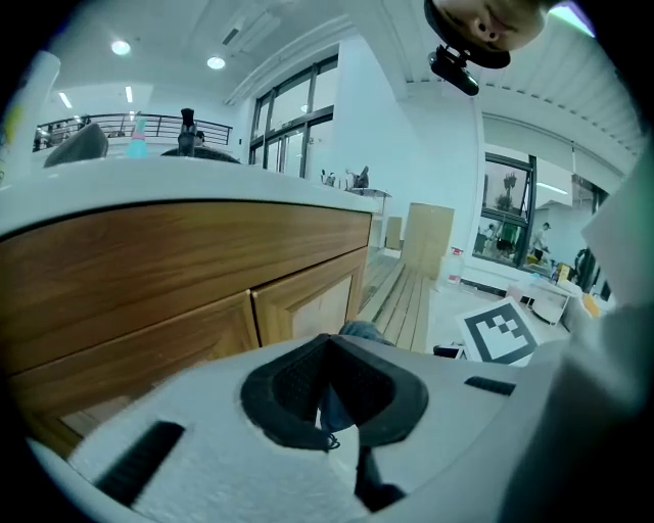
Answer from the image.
How far is the door panel seen at column 306, row 301 from me, looking through this camera? -> 20.4 cm.
Can you tell me whether the point at column 356, row 132 or the point at column 399, row 286 is closer to the camera? -> The point at column 399, row 286.
Which is more close to camera, the point at column 399, row 132 or the point at column 345, row 267? -> The point at column 345, row 267.
What's nearer the camera in this picture, the point at column 216, row 221 or the point at column 404, row 306? -> The point at column 216, row 221.
Find the distance between the point at column 399, row 286 and the door panel seen at column 306, row 301. -> 149.2 cm.
